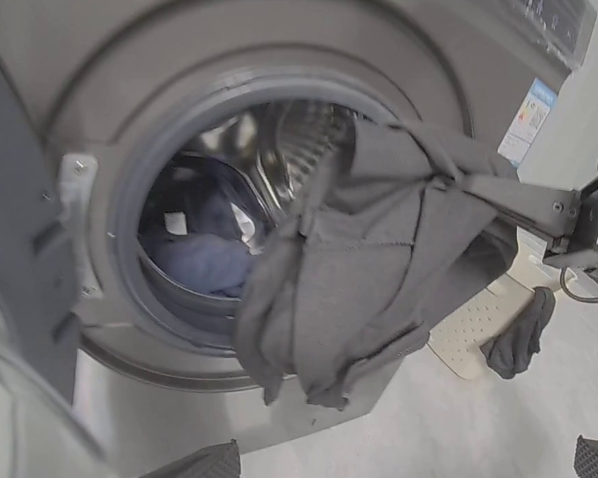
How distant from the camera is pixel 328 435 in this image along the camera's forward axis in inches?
26.55

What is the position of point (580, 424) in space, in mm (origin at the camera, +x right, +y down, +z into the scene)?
(850, 588, 790)

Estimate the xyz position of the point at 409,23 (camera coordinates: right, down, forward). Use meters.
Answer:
(0.083, -0.185, 0.268)

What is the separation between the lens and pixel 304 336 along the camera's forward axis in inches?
9.05

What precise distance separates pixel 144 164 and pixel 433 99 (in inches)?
10.56

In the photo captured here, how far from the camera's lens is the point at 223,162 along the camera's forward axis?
601 millimetres

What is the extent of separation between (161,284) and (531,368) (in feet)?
3.829

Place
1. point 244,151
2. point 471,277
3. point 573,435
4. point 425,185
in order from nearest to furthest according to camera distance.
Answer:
point 425,185 < point 471,277 < point 244,151 < point 573,435

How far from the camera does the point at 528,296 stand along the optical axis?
0.687 meters

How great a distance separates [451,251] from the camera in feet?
0.706

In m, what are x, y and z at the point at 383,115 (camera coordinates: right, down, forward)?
(0.073, -0.116, 0.316)

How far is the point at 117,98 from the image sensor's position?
24.3 centimetres

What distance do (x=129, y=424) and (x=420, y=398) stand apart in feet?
2.180

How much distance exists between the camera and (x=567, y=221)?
0.579 feet

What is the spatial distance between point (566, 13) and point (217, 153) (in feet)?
1.742

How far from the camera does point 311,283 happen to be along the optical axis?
226 millimetres

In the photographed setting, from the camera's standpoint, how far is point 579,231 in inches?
6.58

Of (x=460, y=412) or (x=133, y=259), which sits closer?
(x=133, y=259)

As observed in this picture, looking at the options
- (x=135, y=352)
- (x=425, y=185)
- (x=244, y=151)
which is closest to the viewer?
(x=425, y=185)

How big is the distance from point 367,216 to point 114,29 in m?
0.205

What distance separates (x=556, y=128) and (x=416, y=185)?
4.769 ft

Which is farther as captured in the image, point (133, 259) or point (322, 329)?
point (133, 259)
